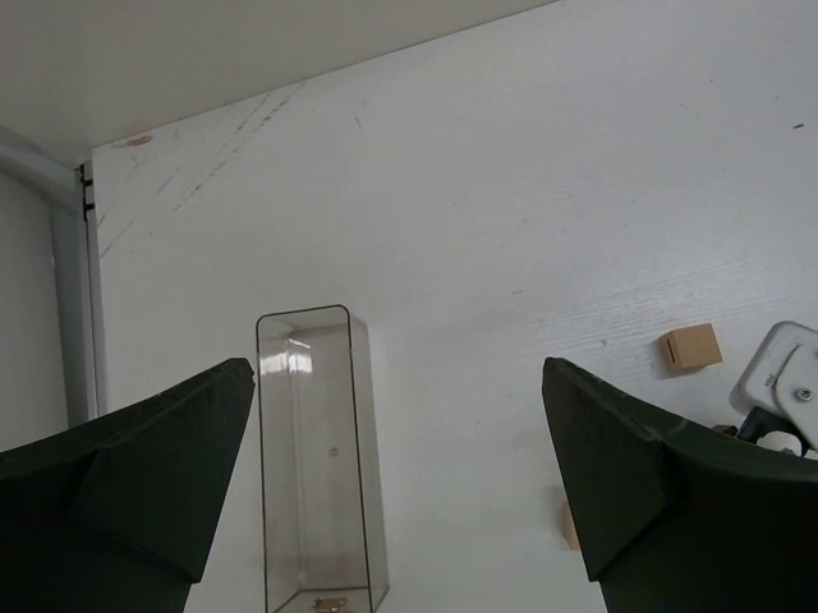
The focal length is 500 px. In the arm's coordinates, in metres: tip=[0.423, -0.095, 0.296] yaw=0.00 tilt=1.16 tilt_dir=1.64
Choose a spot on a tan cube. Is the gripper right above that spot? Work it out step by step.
Tan cube: pixel (688, 348)
Where the gripper would land: (462, 419)
Error right in the picture ~ 0.172 m
Error up in the picture ~ 0.047 m
Picture right, in the arm's axes = (cos(yaw), sin(yaw)) = (cos(0.00), sin(0.00)) = (1.000, 0.000)
Picture up, in the arm's axes = (-sin(yaw), cos(yaw)) = (0.000, 1.000)
Move = error right * picture right + error up * picture up = 0.172 * (1.000, 0.000) + 0.047 * (0.000, 1.000) = (0.172, 0.047) m
New position = tip + move = (0.423, -0.095) + (0.172, 0.047) = (0.595, -0.048) m
Length of the move = sqrt(0.172**2 + 0.047**2) = 0.178 m
Lined up (within 0.02 m)? 0.178 >= 0.02, so no
